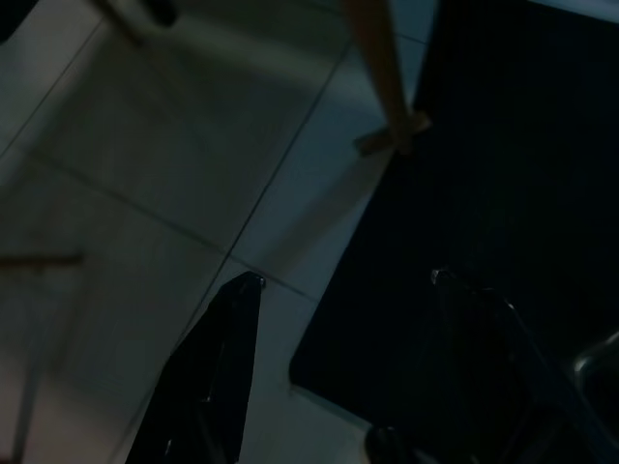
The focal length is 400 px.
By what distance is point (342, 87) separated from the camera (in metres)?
0.819

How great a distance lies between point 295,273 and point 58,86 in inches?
27.13

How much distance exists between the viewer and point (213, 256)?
764 millimetres

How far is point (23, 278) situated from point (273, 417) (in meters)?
0.574

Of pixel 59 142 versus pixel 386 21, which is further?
pixel 59 142

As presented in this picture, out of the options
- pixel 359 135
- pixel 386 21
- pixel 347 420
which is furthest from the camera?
pixel 359 135

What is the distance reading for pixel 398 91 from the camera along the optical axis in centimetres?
54.7

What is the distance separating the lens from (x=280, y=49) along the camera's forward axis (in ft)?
2.800

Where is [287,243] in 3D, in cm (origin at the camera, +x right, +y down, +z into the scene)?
(-5.1, 2.1, 74.8)

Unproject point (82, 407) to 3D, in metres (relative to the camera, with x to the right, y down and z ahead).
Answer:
(-0.428, 0.324, 0.722)

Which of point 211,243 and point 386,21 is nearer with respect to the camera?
point 386,21

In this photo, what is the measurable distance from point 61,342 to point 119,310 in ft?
0.416

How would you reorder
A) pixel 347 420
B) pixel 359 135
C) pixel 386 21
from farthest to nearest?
pixel 359 135
pixel 347 420
pixel 386 21

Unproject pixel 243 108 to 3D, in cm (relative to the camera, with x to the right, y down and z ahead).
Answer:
(-15.0, -26.0, 82.9)

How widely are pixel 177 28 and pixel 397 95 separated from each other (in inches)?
23.82

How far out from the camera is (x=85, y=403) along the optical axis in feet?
2.373

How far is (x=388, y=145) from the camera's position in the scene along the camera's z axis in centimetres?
76.6

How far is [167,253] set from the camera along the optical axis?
0.774 metres

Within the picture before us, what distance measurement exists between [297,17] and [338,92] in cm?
21.2

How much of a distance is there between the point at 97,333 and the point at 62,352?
0.075 meters

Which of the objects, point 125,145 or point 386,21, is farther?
point 125,145

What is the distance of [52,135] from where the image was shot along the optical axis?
845 mm

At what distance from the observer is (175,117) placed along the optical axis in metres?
0.835
